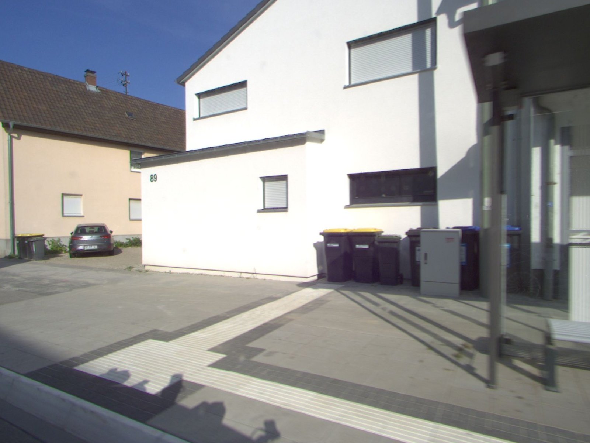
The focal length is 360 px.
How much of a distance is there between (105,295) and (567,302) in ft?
26.2

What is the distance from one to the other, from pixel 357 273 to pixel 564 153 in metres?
3.89

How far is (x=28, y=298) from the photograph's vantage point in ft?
24.4

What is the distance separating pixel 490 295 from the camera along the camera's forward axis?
18.2 ft

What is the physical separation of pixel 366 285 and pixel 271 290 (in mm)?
1852

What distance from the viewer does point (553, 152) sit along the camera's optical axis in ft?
17.4

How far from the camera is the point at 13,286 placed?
898 cm

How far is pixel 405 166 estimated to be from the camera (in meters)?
7.48

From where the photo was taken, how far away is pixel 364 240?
7252mm

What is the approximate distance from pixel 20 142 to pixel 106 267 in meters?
10.6

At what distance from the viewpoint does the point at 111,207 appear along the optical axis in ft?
67.8

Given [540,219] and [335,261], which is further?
[335,261]

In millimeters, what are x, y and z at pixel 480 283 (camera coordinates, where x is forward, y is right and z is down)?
(6280, 3230, 1039)

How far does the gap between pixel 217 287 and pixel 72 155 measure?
16295 mm

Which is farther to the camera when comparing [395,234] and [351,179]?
[351,179]

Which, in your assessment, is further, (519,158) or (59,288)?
(59,288)

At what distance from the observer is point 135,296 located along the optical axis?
6.90 metres

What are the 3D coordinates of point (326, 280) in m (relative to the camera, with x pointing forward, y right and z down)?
(7.78, 0.68, 1.23)

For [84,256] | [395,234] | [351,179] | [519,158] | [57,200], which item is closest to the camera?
[519,158]

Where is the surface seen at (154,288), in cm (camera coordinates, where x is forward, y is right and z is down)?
(775, -301, 137)

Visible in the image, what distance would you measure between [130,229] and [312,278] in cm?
1685

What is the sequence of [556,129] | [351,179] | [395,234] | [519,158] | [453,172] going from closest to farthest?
[556,129] < [519,158] < [453,172] < [395,234] < [351,179]

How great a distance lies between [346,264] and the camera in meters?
7.48
